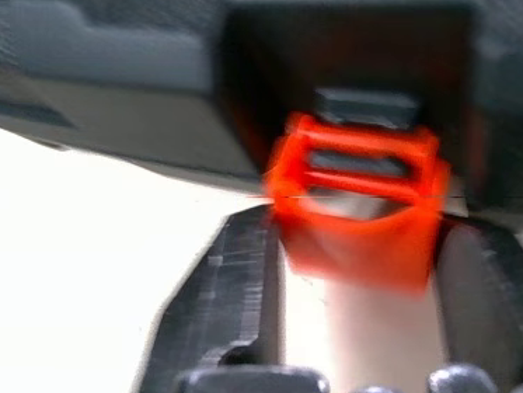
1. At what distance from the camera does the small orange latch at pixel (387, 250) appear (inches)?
3.5 in, roughly.
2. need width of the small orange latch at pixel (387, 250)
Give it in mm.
About 26 mm, judging by the image.
